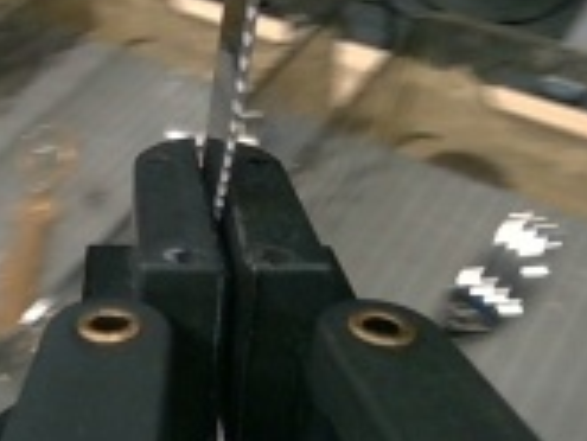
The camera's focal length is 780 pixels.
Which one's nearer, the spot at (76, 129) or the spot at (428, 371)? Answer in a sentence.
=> Weighing the spot at (76, 129) against the spot at (428, 371) for camera distance, the nearer is the spot at (428, 371).
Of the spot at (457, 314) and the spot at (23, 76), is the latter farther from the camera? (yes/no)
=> Yes
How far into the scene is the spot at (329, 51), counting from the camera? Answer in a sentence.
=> Relative to the camera, the spot at (329, 51) sits at a depth of 401 mm.
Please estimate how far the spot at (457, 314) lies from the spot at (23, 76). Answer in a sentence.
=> The distance of the spot at (457, 314) from the spot at (23, 76) is about 271 mm.
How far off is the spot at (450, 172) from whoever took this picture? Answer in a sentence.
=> Looking through the camera, the spot at (450, 172) is about 413 mm away.
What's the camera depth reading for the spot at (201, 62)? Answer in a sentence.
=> From the lens, the spot at (201, 62) is about 466 mm away.
